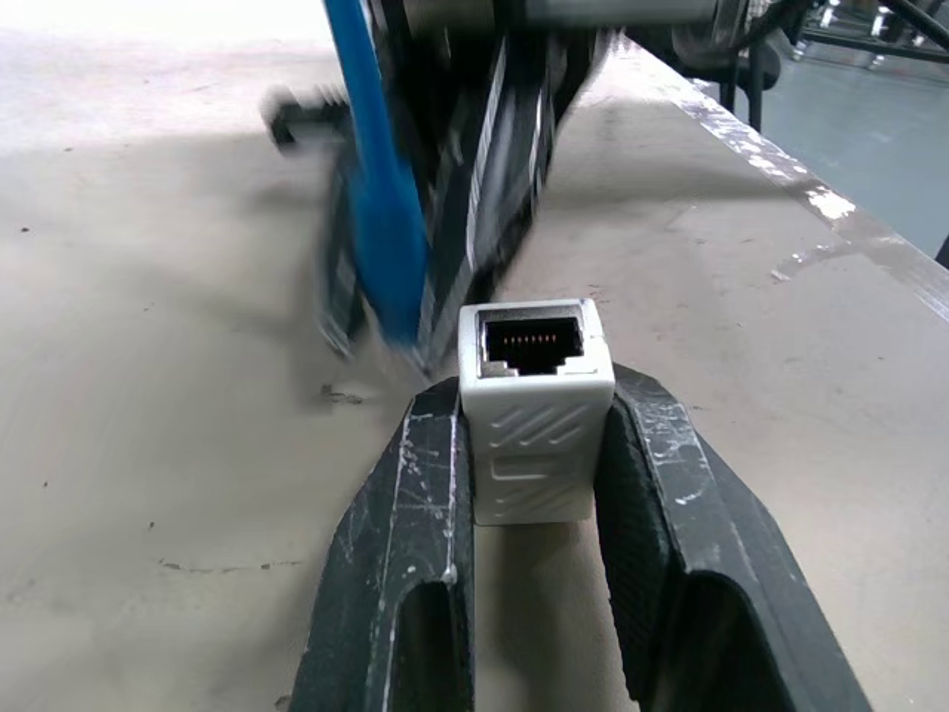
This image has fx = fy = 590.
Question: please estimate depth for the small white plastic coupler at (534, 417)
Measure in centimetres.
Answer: 7.8 cm

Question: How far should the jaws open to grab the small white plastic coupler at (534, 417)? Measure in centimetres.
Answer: 1.9 cm

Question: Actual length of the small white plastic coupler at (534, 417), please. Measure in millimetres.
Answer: 35 mm

